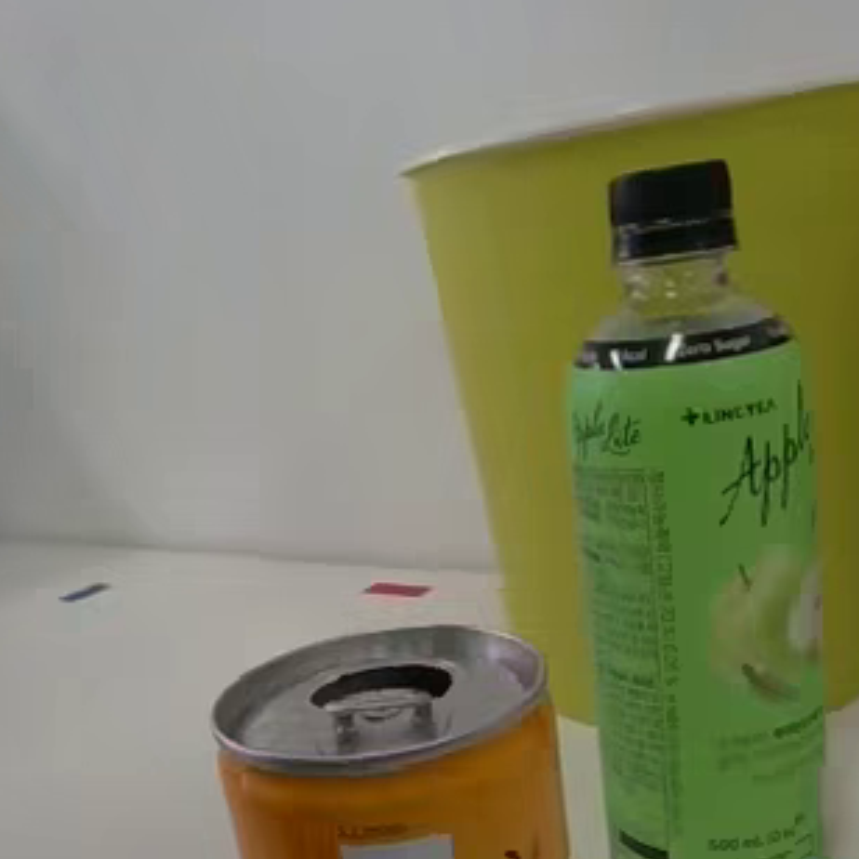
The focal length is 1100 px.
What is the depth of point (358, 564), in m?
0.72
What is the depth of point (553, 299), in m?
0.38
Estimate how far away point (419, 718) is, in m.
0.16
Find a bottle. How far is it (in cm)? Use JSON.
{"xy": [693, 455], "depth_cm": 26.3}
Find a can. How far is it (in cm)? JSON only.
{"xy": [405, 846], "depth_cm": 14.7}
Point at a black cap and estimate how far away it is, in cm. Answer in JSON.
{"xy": [693, 207], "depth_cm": 26.4}
